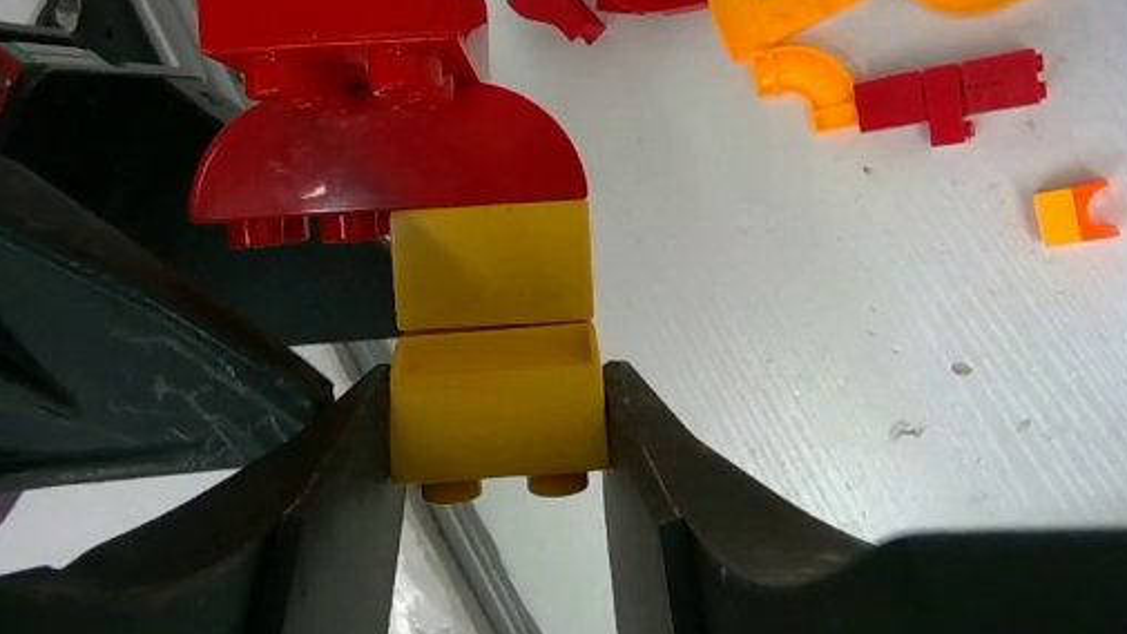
Q1. distance from camera to the yellow brick located at (480, 266)? Measure in inches.
A1. 5 inches

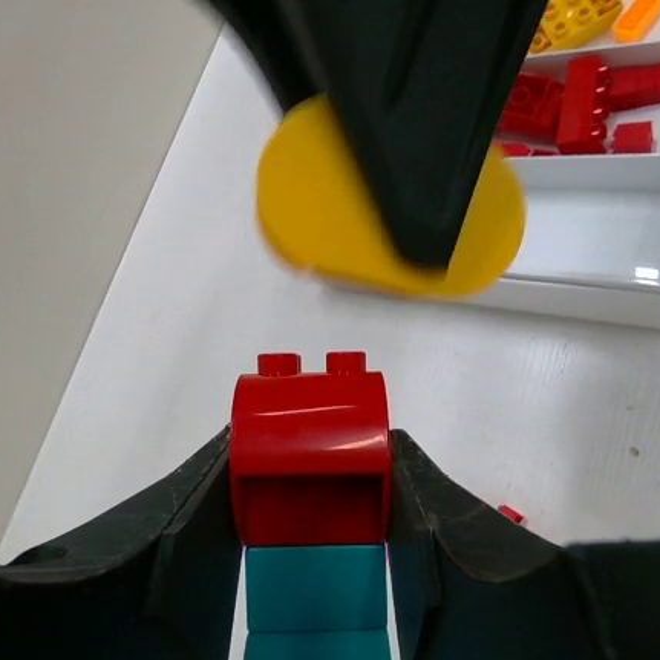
Q2. distance from camera to the small teal lego located at (303, 588)? Measure in inches.
A2. 5 inches

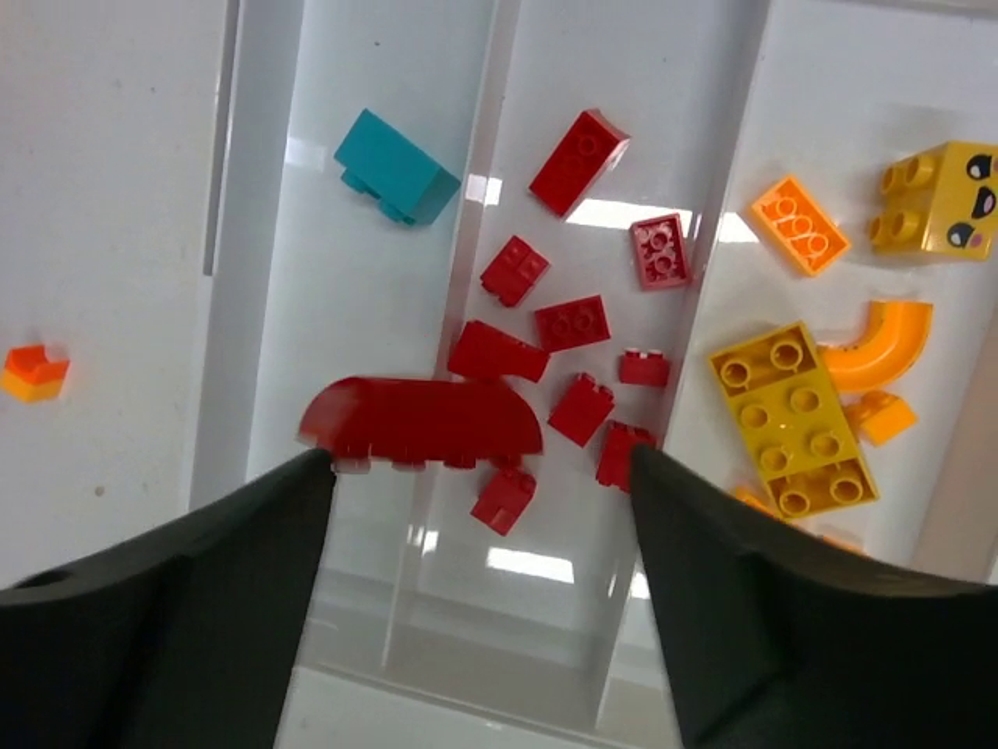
Q3. distance from camera to the orange curve located at (884, 351)? Measure in inches.
A3. 8 inches

